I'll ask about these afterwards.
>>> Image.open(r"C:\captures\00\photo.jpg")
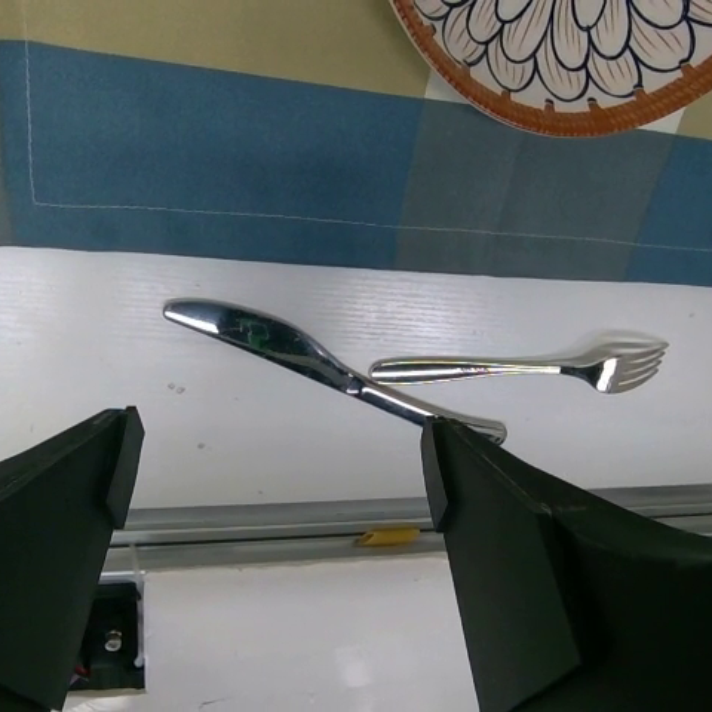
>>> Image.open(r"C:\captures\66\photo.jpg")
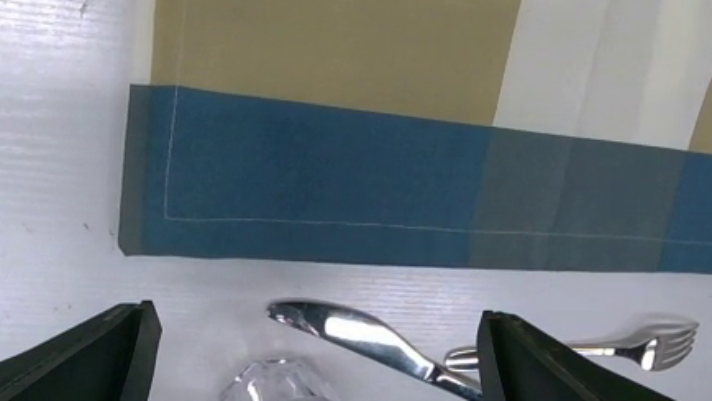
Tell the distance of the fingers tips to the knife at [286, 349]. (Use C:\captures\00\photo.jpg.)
160 millimeters.
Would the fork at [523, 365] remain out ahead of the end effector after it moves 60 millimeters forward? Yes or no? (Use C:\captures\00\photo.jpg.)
Yes.
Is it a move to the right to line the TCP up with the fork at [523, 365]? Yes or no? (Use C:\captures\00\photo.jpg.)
Yes.
